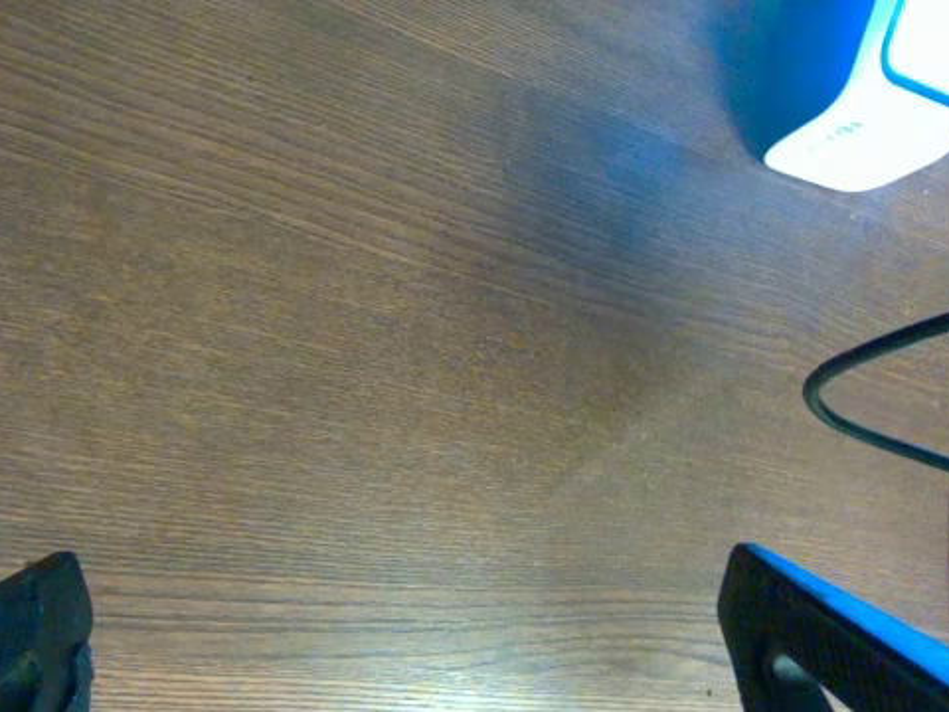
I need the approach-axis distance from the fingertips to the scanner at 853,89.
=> ~264 mm
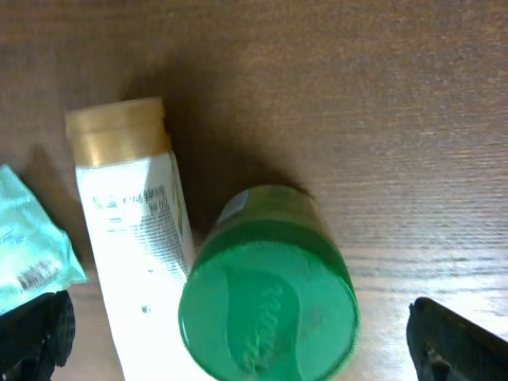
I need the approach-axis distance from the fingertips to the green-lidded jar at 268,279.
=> ~24 mm
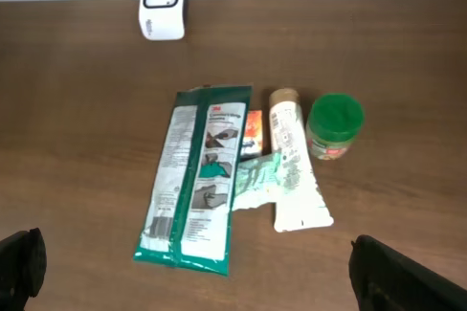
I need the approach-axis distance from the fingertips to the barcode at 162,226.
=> ~273 mm
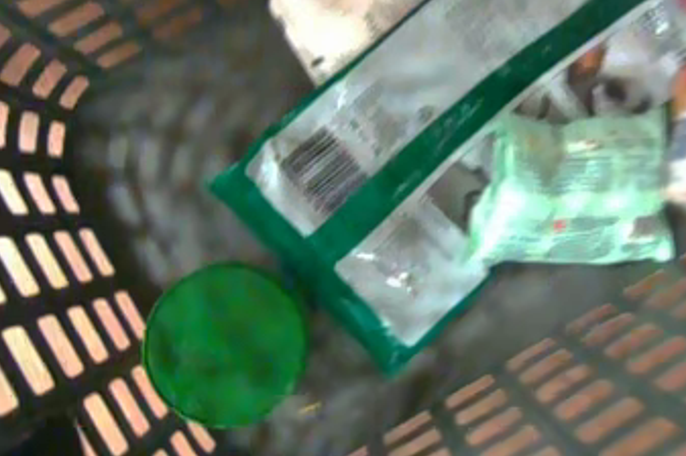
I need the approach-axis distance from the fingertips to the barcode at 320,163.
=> ~237 mm
